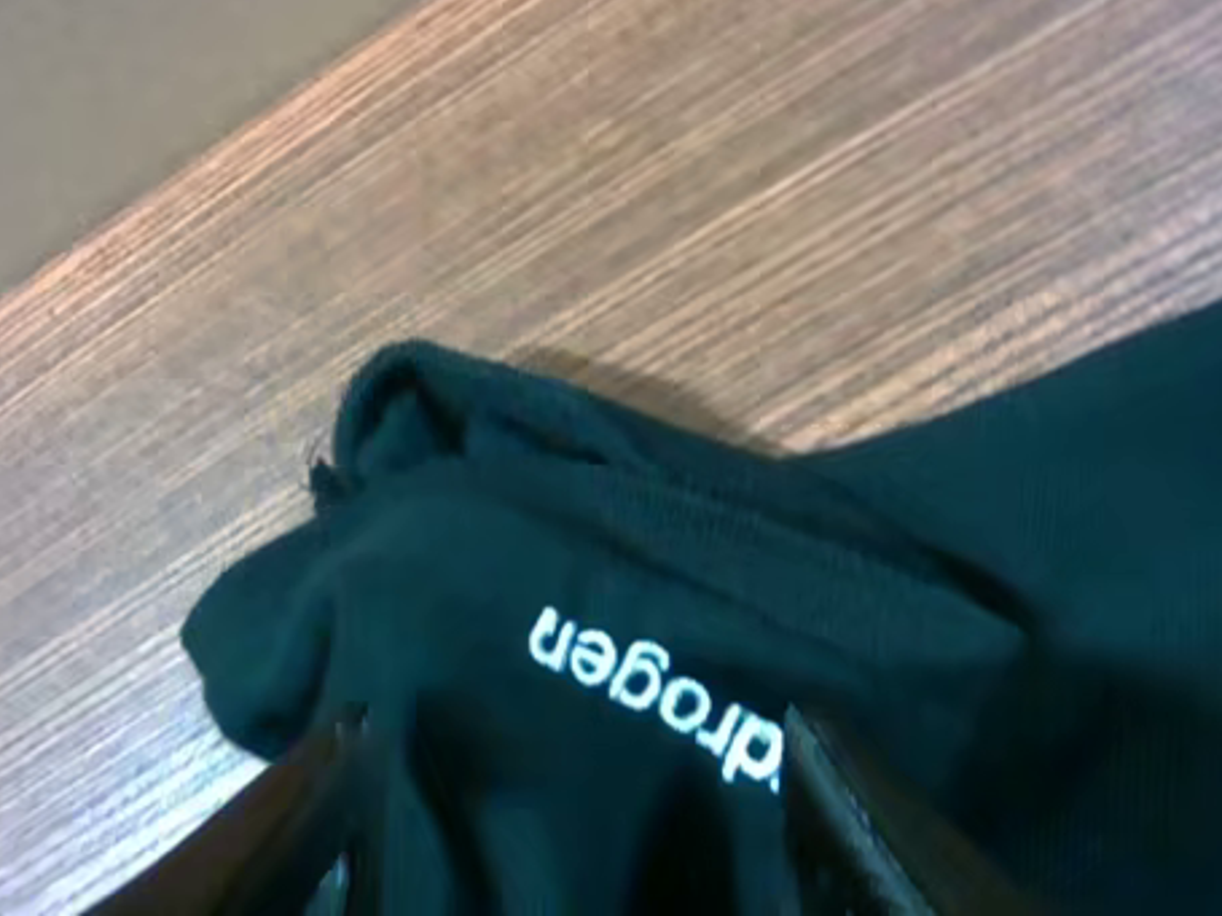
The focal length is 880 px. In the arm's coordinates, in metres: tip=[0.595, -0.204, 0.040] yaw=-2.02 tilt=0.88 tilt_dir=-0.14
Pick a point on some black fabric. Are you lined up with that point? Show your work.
Black fabric: at (1099, 584)
Where the gripper would land if lowered straight down: (648, 749)
Error right in the picture: about 0.060 m
Error up in the picture: about 0.022 m
Picture right, in the arm's axes = (cos(yaw), sin(yaw)) = (cos(-2.02), sin(-2.02)) = (-0.434, -0.901)
Picture up, in the arm's axes = (-sin(yaw), cos(yaw)) = (0.901, -0.434)
Move = error right * picture right + error up * picture up = 0.060 * (-0.434, -0.901) + 0.022 * (0.901, -0.434) = (-0.006, -0.064) m
Target = tip + move = (0.595, -0.204) + (-0.006, -0.064) = (0.589, -0.268) m
Distance to move = sqrt((-0.006)^2 + (-0.064)^2) = 0.064 m
Lined up (within 0.02 m)? 0.064 >= 0.02, so no
